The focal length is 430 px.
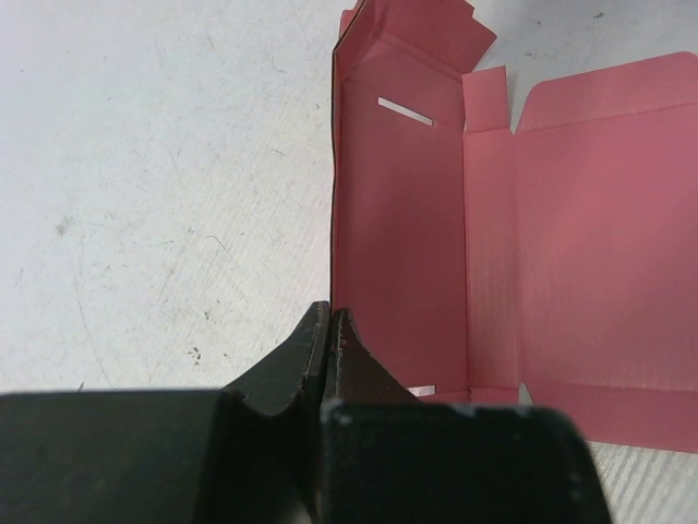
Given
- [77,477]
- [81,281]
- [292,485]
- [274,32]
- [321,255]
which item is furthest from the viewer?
[81,281]

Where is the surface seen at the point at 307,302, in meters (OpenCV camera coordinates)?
(-0.022, 0.020, 0.240)

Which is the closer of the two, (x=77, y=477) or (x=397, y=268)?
(x=77, y=477)

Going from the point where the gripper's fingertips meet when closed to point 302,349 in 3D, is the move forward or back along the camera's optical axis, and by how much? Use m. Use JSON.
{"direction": "back", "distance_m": 0.049}

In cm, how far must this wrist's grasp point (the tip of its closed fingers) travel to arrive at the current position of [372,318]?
2.1

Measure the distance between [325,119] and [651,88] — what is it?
158mm

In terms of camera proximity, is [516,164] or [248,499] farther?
[516,164]

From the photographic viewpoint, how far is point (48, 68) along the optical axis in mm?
377

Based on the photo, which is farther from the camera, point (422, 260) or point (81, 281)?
point (81, 281)

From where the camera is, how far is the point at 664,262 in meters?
0.167

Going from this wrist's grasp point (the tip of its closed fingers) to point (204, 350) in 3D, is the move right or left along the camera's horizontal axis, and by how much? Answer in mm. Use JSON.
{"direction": "left", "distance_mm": 83}

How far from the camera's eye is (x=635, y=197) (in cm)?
17.4

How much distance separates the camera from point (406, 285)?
0.176 meters

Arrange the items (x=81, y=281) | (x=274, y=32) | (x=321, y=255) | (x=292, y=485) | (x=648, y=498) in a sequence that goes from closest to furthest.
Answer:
(x=292, y=485), (x=648, y=498), (x=321, y=255), (x=274, y=32), (x=81, y=281)

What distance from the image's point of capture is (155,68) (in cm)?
31.8

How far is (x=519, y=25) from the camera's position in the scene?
0.210 m

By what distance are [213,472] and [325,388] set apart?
0.048 metres

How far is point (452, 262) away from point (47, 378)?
0.316 meters

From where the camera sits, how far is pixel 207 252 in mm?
274

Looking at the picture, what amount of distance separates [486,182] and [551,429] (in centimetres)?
18.4

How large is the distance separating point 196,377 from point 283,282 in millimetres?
83

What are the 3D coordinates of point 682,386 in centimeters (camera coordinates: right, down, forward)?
(12.7, 4.6, 16.1)

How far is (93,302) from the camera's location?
12.30 inches

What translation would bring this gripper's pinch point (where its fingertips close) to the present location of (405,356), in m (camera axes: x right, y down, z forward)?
(0.028, 0.019, 0.023)

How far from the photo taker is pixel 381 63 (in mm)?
181

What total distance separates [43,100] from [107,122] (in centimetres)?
9.6

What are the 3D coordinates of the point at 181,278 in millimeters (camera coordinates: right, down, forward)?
(-108, 8, 280)
